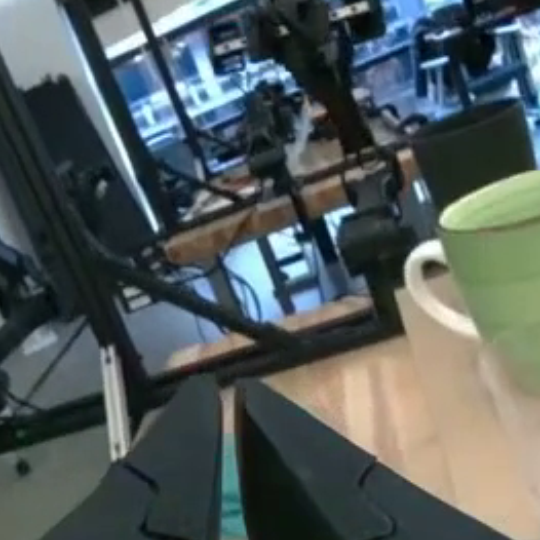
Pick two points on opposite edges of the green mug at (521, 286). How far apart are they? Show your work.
Physical size ≈ 11.9 cm
Edge pixels: (521, 173), (521, 387)
Apparent size = 387 - 173 = 214 px
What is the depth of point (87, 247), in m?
0.867
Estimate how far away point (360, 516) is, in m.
0.064
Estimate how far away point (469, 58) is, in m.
3.782
